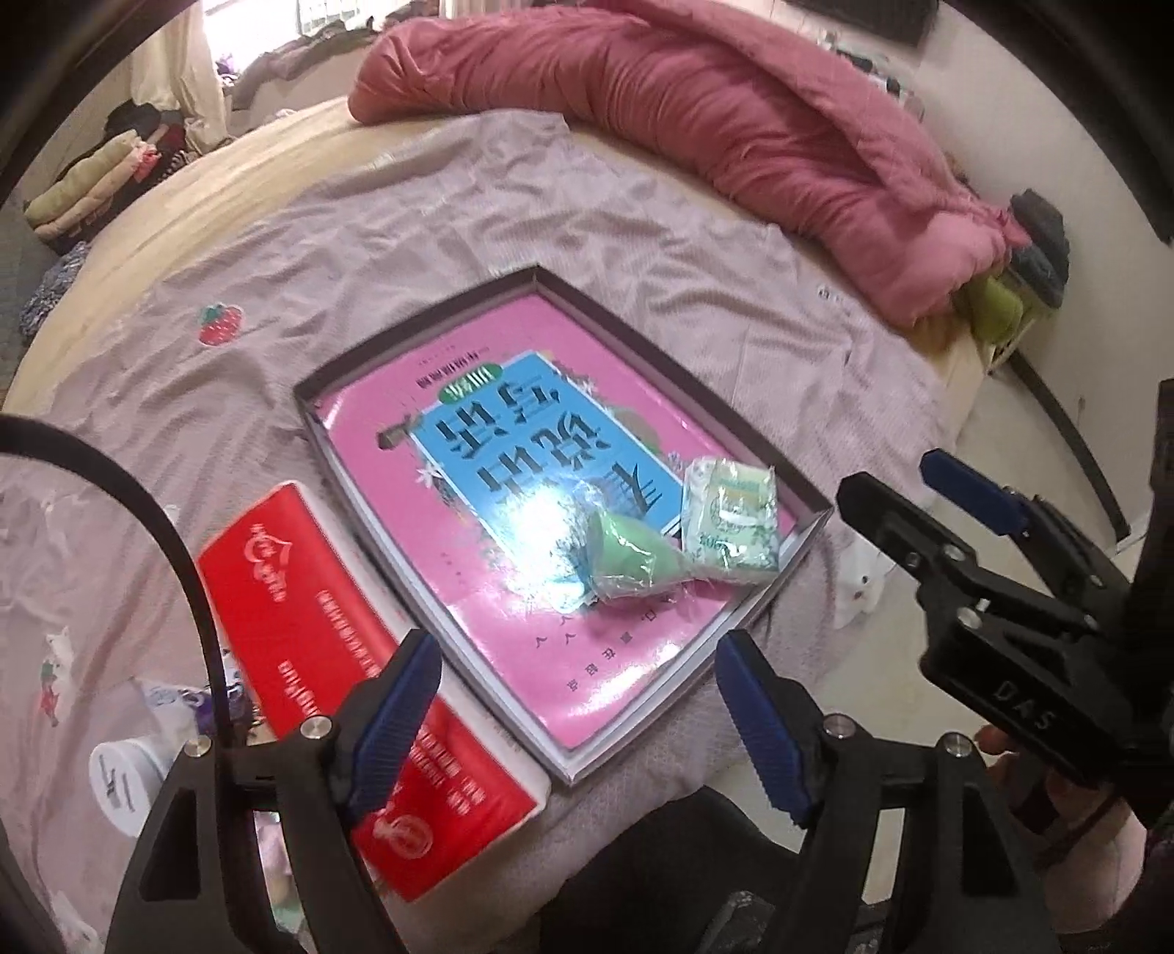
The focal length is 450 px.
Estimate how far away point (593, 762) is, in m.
0.185
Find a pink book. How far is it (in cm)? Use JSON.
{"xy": [514, 456], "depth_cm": 28.1}
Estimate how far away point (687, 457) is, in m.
0.296
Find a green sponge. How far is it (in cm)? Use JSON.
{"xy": [624, 562], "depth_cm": 21.5}
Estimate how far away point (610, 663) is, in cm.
23.0
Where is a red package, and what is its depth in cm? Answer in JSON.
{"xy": [345, 661], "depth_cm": 14.5}
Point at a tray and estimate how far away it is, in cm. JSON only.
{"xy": [717, 420], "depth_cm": 29.6}
